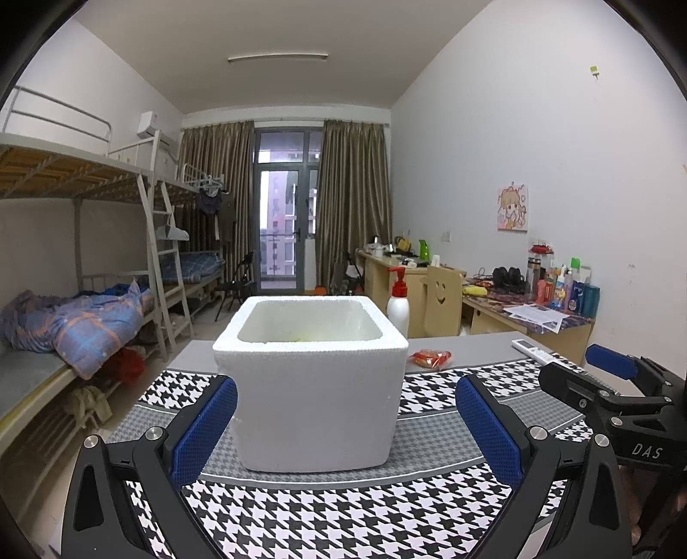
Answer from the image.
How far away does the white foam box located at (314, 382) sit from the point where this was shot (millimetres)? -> About 205 mm.
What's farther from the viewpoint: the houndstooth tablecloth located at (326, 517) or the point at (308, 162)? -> The point at (308, 162).
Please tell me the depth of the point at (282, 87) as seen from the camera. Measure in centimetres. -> About 256.8 cm.
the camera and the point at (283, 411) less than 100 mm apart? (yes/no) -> No.
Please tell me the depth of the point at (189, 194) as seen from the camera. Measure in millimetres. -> About 2305 mm.
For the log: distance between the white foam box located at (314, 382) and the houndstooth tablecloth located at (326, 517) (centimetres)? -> About 13.4 cm.
